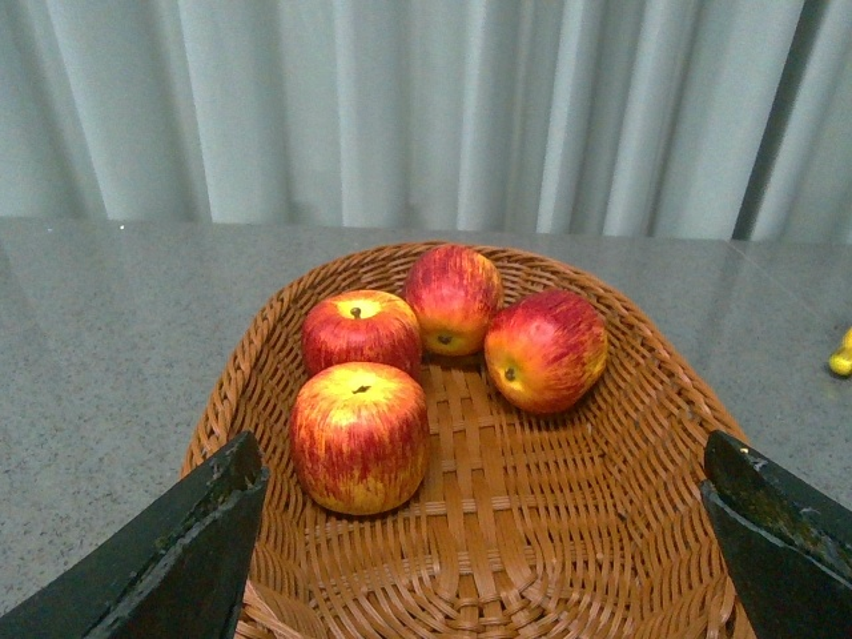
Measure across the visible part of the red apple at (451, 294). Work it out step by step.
True size ~ 7.5 cm
Edges: (425, 349), (473, 250)
Apparent size = sqrt((473 - 425)**2 + (349 - 250)**2) = 110 px
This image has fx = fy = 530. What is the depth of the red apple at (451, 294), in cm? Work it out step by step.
Depth = focal length * true size / apparent size = 530 * 7.5 / 110 = 36.1 cm
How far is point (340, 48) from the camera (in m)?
0.549
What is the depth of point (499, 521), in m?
0.258
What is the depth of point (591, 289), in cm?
36.5
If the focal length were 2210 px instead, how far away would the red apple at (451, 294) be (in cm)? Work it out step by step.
Depth = focal length * true size / apparent size = 2210 * 7.5 / 110 = 150.7 cm
